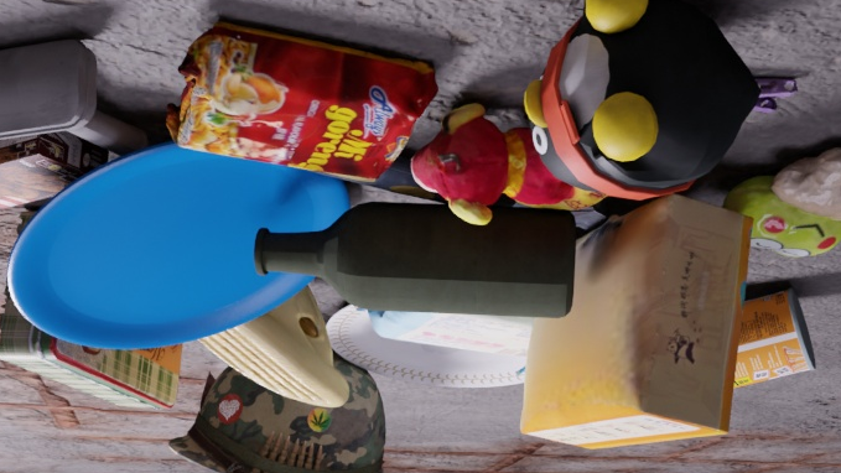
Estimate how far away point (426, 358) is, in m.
1.09
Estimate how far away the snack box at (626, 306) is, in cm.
78.5
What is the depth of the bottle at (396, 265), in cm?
74.2
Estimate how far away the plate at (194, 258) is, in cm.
75.4
